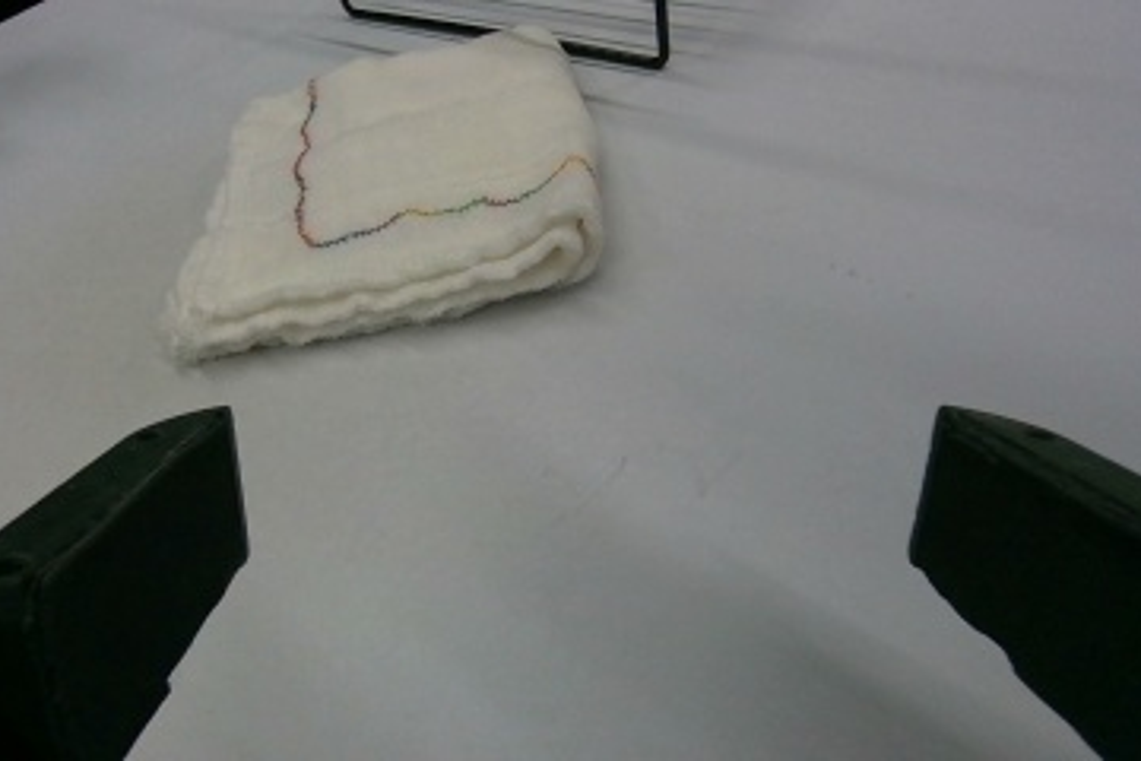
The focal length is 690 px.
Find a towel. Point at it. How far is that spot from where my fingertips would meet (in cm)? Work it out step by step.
Where the fingertips would meet: pixel (566, 420), depth ≈ 11.2 cm
Towel: pixel (407, 204), depth ≈ 21.3 cm
Forward = object depth − fingertip depth = 21.3 − 11.2 = 10.1 cm
Right of the fingertips ≈ -4.1 cm
Down from the fingertips ≈ -6.1 cm
Distance = √(forward² + right² + down²) = √(10.1² + (-4.1)² + (-6.1)²) = 12.5 cm
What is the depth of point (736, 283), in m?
0.18
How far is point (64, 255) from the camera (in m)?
0.28
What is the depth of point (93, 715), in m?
0.06
